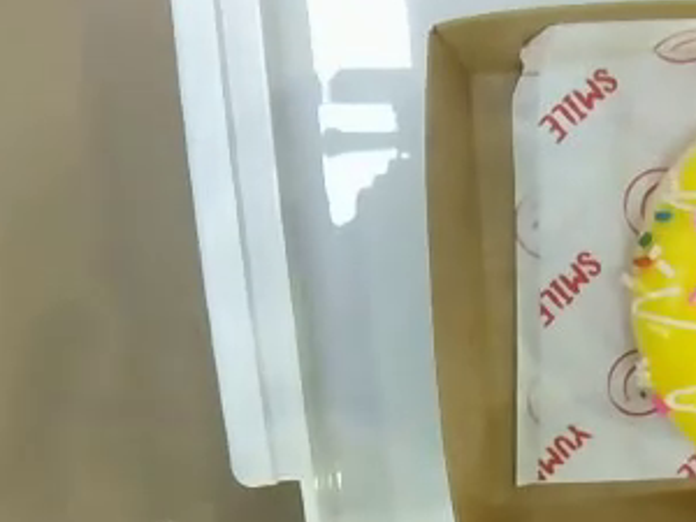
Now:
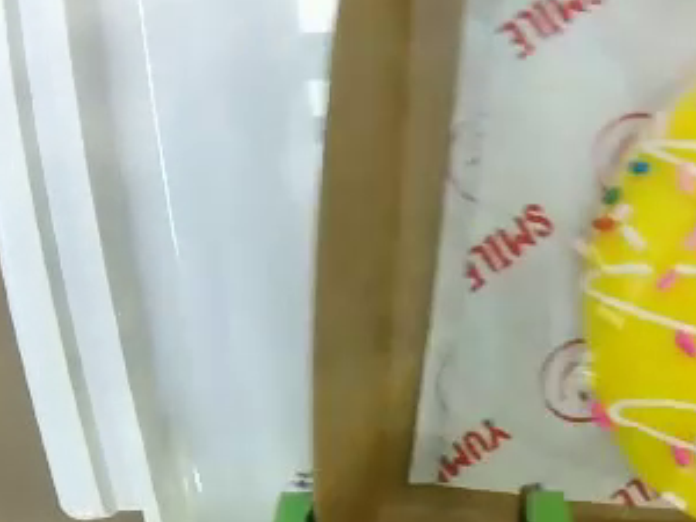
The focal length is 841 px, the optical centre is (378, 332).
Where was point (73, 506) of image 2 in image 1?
[246, 477]
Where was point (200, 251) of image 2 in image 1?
[352, 284]
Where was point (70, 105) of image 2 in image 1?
[266, 168]
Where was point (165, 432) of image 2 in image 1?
[319, 426]
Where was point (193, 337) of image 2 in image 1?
[343, 351]
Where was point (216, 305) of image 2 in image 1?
[363, 326]
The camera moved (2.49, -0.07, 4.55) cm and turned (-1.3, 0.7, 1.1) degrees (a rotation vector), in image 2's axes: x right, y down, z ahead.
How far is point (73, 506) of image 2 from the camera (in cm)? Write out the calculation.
In image 1: (246, 477)
Lens distortion: too large to triangulate
Depth by eye ≈ 15.2 cm
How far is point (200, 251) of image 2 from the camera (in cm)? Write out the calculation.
In image 1: (352, 284)
Lens distortion: small
Corrected for the turn = (352, 284) rotated by (1.3, -0.7, -1.1) degrees = (341, 265)
Parallax in x = 341 - 200 = 141 px
Pixels from centre = 341 - 378 = -37 px
Depth = (focal length · move right - pixels from centre · move ahead) / parallax = (841 · 2.49 - (-37) · 4.55) / 141 = (2094.09 - (-168.35)) / 141 = 2262.44 / 141 = 16.0 cm
